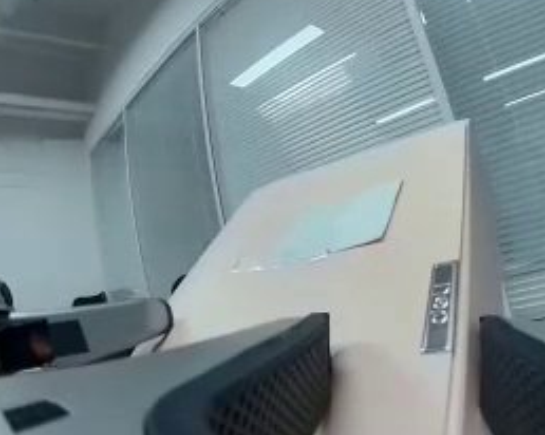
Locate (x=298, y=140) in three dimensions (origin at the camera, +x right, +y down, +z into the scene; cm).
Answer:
(8.6, -27.3, 113.5)

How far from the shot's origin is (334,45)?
3.200 ft

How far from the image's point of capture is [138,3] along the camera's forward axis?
7.611ft

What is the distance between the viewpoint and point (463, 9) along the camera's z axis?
638mm

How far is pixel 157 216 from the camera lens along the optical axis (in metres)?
2.062

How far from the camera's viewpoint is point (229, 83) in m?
1.420

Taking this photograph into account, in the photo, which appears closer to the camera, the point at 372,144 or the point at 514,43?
the point at 514,43

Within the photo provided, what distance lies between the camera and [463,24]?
2.120ft

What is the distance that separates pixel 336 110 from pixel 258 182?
459 mm

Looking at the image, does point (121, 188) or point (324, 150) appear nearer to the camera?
point (324, 150)

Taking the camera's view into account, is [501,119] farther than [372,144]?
No

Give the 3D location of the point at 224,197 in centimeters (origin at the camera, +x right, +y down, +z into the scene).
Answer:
(-21.3, -8.7, 149.8)

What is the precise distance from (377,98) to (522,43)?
455 millimetres

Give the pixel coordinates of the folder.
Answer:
[355,328]

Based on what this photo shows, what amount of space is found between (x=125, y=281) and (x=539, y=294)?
9.090ft

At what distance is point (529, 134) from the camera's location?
57.3 cm

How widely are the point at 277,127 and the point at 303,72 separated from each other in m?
0.230

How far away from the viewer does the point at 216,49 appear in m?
1.494
